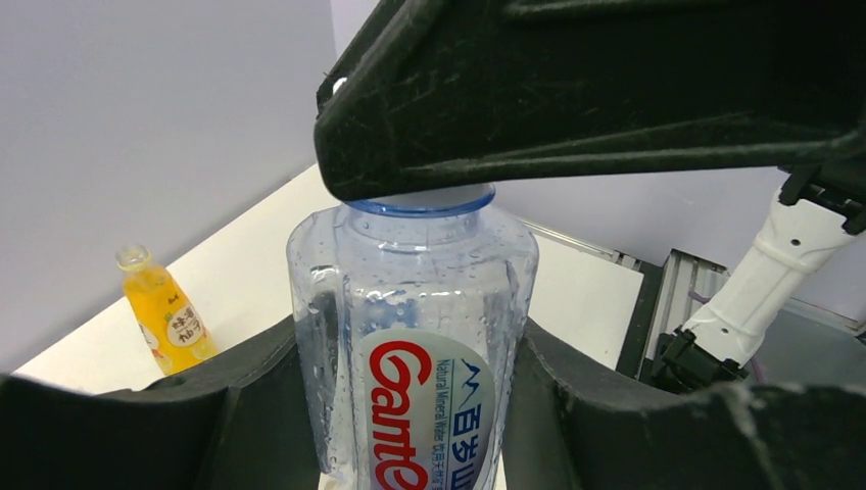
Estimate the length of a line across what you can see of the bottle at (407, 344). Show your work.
Physical span: about 4.7 cm
Opposite edges: (301, 356), (521, 332)
Span in pixels = sqrt((521 - 301)^2 + (356 - 332)^2) = 221 px
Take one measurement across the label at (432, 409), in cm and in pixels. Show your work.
Physical span: about 2.6 cm
Opposite edges: (367, 409), (493, 409)
Span in pixels = 493 - 367 = 126 px
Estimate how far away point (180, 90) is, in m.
0.650
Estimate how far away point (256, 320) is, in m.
0.663
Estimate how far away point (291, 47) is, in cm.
80.5
